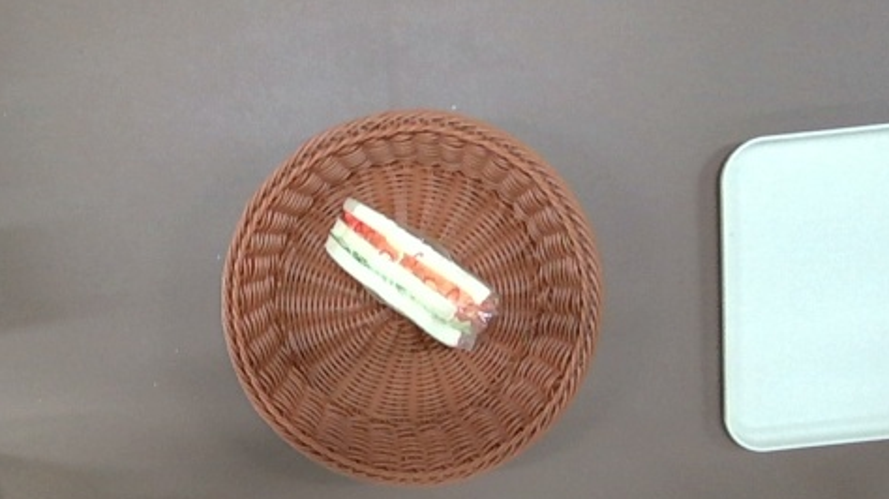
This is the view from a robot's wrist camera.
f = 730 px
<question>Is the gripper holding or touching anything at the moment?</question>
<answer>Nothing that can be seen</answer>
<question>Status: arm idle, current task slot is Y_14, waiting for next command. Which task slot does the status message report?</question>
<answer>Y_14</answer>
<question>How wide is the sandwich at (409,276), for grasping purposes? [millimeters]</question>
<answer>53 mm</answer>
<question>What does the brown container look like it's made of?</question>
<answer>It seems to be made of woven wicker or a wicker-like material.</answer>
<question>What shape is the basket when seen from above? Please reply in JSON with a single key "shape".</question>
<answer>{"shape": "round"}</answer>
